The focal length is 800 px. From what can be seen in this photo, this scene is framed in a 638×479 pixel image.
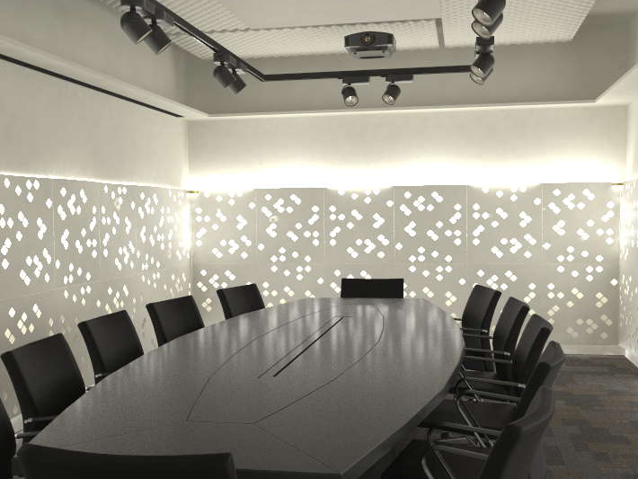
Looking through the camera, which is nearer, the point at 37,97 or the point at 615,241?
the point at 37,97

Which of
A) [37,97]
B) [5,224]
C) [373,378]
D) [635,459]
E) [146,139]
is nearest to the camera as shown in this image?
[373,378]

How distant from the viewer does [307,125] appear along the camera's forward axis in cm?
693

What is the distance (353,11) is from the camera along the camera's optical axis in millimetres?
3880

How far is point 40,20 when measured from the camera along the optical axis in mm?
4677

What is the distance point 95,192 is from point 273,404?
3.37m

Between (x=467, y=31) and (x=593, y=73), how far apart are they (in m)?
1.29

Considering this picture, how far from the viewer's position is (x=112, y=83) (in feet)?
16.6

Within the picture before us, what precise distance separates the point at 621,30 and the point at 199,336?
469 cm

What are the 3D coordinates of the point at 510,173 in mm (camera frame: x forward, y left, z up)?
(6636, -1586, 541)

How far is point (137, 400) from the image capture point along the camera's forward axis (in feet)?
7.39

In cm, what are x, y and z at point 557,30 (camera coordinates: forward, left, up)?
(585, -173, 151)

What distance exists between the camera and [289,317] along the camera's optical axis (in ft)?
13.3

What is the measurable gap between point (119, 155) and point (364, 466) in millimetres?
4424

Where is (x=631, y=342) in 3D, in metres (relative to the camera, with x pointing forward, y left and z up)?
(5.95, -2.33, -0.77)

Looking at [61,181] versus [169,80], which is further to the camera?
[169,80]

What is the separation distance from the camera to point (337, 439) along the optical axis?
1836 mm

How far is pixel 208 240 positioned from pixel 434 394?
4883 mm

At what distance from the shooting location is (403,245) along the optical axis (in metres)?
6.68

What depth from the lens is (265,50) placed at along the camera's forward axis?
6433 millimetres

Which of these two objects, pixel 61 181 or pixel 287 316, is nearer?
pixel 287 316

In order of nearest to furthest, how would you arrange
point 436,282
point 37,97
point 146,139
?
point 37,97 → point 146,139 → point 436,282

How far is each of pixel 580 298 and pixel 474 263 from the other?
0.89 metres
